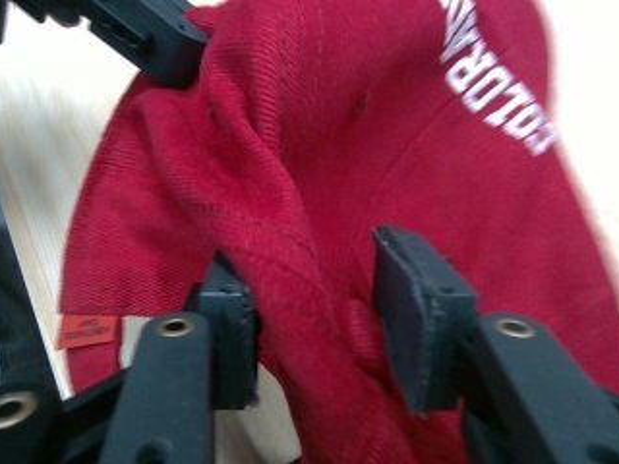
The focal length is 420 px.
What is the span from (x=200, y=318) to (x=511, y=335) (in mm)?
53

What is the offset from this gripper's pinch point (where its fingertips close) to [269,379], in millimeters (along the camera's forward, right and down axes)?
(59, -18, 54)

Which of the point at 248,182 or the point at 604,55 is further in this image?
the point at 604,55

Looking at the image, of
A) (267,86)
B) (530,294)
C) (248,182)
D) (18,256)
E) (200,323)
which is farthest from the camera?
(18,256)

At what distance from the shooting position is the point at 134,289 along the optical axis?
0.13 meters

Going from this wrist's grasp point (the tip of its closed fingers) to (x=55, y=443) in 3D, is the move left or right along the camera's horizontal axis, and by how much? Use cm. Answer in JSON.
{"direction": "left", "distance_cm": 3.6}

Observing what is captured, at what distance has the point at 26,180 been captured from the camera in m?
0.24

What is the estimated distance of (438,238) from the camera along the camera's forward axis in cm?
18.7

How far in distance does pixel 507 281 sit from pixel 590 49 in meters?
0.22

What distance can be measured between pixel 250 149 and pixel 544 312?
5.90 inches

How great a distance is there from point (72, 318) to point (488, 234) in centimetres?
16.6

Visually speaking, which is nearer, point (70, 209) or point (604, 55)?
point (70, 209)

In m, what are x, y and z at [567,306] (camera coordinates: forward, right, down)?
(0.182, 0.107, 0.031)

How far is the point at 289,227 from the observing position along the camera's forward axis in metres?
0.09

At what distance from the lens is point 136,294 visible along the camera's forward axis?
122 mm

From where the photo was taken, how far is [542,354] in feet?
0.22

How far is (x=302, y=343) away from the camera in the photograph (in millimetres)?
84

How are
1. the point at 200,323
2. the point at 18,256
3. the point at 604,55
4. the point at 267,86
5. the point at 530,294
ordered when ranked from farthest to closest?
1. the point at 604,55
2. the point at 18,256
3. the point at 530,294
4. the point at 267,86
5. the point at 200,323

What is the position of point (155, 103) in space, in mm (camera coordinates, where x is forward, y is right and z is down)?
(121, -46, -38)

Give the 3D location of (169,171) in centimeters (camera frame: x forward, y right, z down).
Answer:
(11.2, -3.8, -1.7)

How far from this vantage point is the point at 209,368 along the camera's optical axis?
6.2 centimetres

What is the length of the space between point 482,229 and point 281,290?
136 millimetres

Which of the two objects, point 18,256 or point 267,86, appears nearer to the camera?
point 267,86

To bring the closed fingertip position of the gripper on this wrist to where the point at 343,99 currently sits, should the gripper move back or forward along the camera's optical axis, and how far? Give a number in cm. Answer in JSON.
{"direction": "forward", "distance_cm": 3.6}

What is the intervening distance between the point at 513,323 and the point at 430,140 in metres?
0.13

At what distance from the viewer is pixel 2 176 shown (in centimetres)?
23.9

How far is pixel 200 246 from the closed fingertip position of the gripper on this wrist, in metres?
0.03
